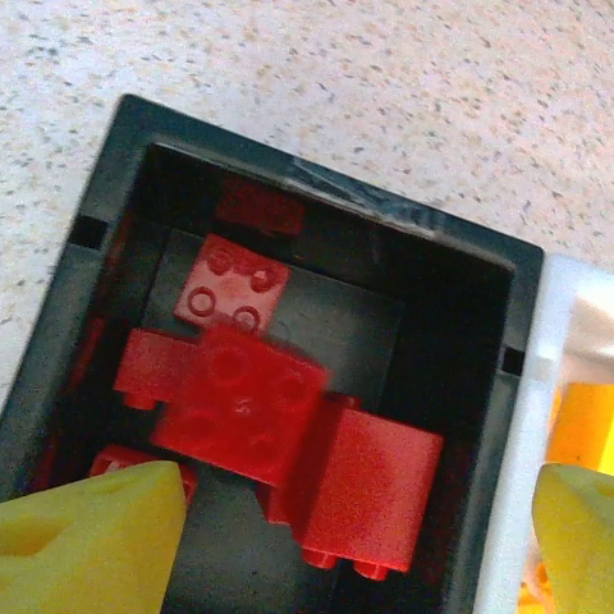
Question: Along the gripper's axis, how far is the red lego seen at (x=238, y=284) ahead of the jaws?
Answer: 9.0 cm ahead.

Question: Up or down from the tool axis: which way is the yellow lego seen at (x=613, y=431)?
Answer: The gripper should go down.

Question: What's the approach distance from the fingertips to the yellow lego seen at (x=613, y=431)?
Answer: About 8.8 cm, forward only.

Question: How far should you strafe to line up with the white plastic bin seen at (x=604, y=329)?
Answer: That's 8.7 cm to the right.

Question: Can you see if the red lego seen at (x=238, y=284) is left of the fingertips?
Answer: Yep.

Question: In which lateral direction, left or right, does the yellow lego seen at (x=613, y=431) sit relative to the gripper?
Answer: It's right for the yellow lego seen at (x=613, y=431).

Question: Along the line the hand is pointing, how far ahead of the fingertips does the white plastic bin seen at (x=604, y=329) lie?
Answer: About 8.7 cm.

